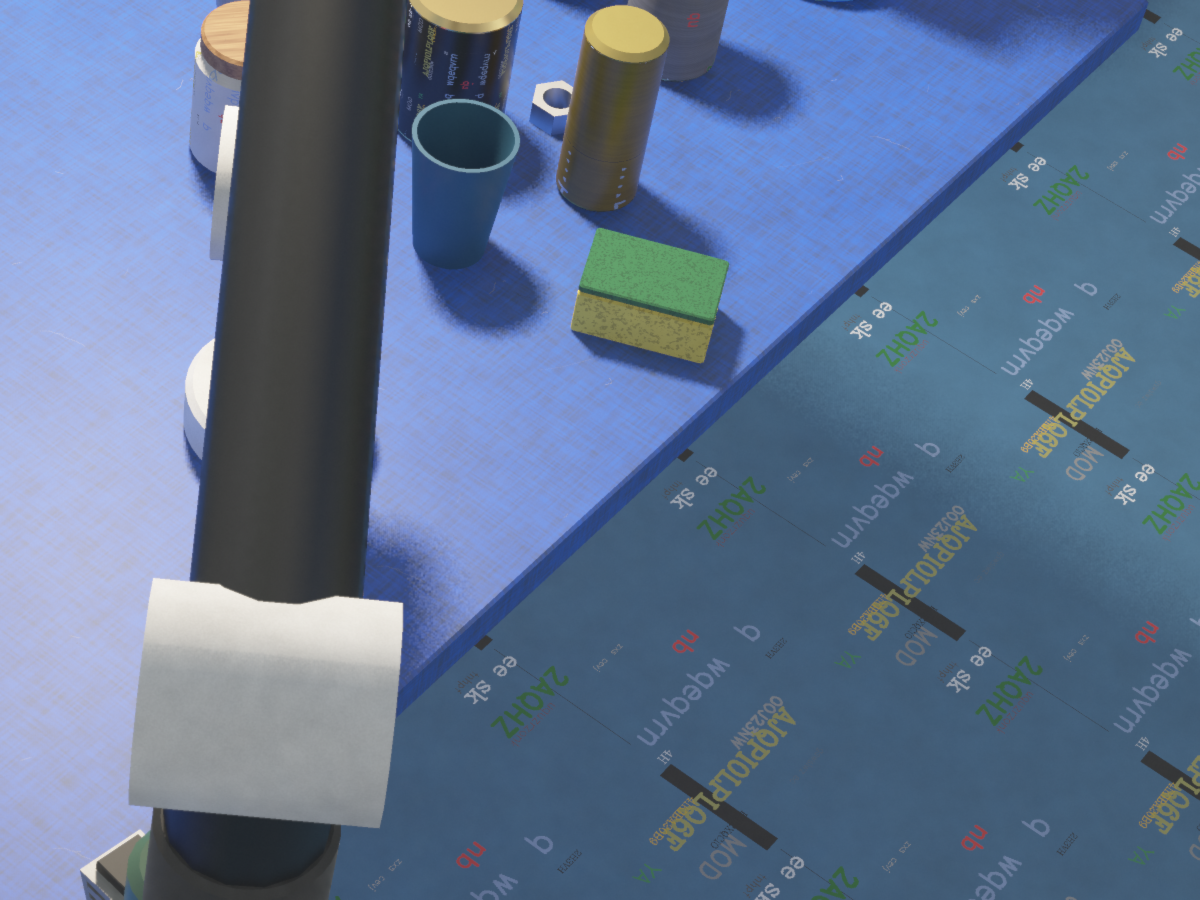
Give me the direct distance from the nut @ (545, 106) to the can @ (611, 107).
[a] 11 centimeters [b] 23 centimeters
a
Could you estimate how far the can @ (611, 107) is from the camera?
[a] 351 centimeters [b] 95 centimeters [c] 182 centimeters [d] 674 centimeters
c
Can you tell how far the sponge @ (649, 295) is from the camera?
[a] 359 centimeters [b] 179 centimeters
b
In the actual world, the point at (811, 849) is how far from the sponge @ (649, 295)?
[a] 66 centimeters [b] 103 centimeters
b
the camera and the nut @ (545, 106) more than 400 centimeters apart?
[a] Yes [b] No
b
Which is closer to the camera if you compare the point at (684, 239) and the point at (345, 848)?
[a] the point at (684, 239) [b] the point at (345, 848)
a
